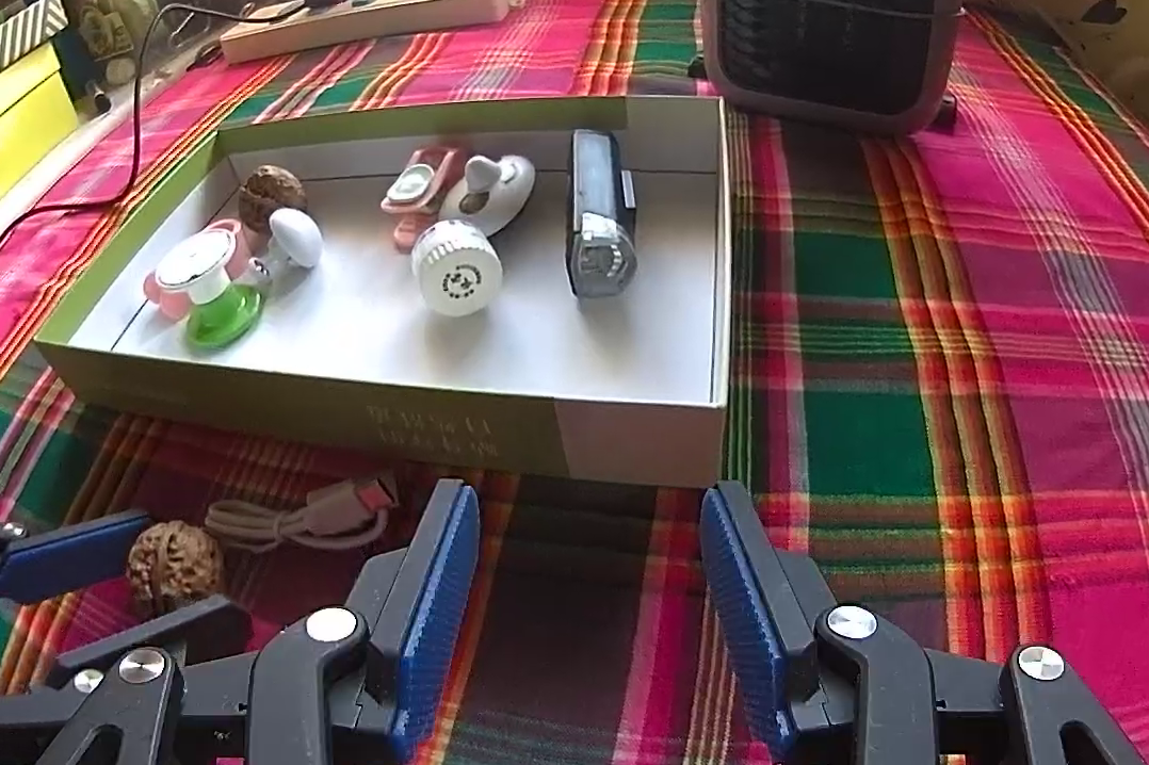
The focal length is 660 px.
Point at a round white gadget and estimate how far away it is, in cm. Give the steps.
Pixel: (455, 265)
Edges: (441, 221), (473, 312)
Size in the image = sqrt((473 - 441)^2 + (312 - 221)^2) = 96 px
True size: about 3.1 cm
Depth = focal length * true size / size in the image = 660 * 3.1 / 96 = 21.3 cm
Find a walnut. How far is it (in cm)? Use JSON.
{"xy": [171, 563], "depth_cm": 13.6}
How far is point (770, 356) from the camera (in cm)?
19.2
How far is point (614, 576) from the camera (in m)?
0.150
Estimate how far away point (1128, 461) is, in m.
0.146
